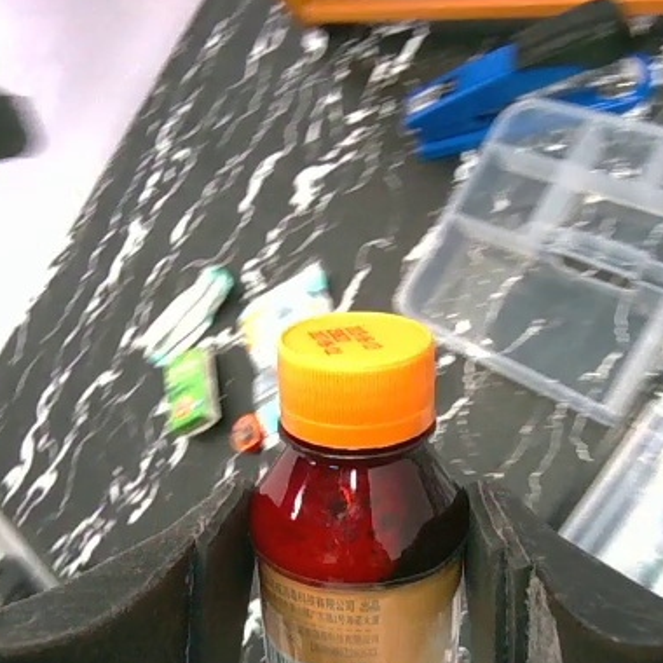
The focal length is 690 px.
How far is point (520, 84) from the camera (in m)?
0.40
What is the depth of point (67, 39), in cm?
61.1
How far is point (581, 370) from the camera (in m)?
0.37
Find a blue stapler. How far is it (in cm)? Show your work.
Location: (552, 60)
Edges: (411, 132), (633, 46)
Apparent span = √((633 - 411)² + (132 - 46)²) = 238 px
Real span ≈ 14.1 cm
Depth = focal length · real span / apparent span = 690 · 14.1 / 238 = 40.9 cm
